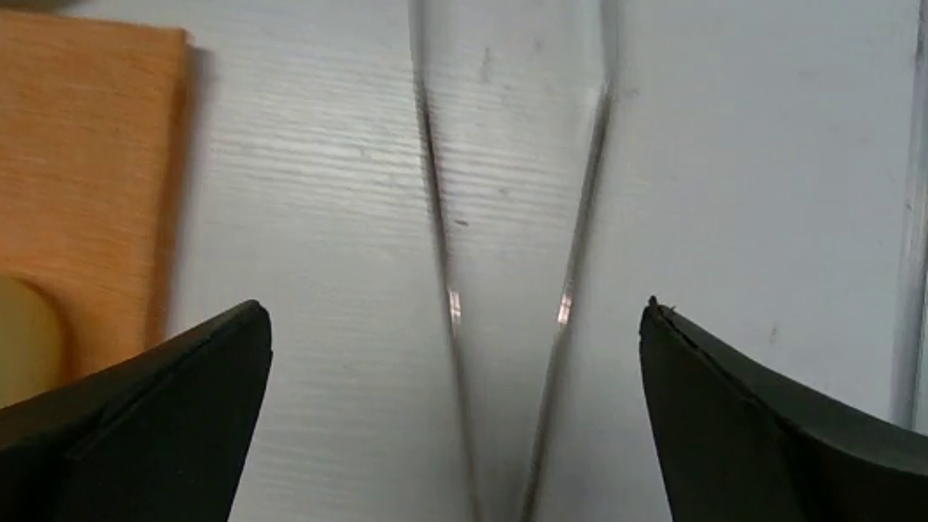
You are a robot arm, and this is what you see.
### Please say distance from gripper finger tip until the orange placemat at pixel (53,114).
Approx. 226 mm

